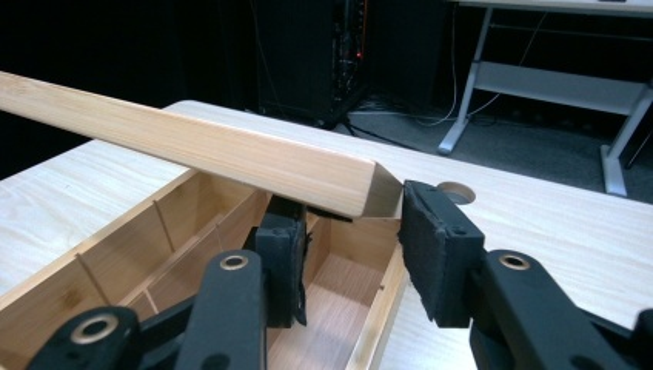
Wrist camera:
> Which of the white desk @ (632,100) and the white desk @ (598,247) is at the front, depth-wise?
white desk @ (598,247)
